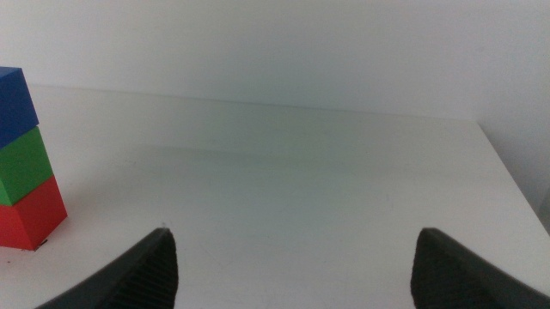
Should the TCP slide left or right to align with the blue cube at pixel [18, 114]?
I'd say left.

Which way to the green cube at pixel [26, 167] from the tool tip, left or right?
The green cube at pixel [26, 167]? left.

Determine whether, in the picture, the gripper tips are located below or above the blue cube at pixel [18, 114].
In the picture, the gripper tips are below the blue cube at pixel [18, 114].

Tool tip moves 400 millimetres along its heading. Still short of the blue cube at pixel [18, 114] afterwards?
Nope.

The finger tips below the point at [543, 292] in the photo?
Nope.

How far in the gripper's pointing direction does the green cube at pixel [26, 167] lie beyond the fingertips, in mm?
Something like 197 millimetres.

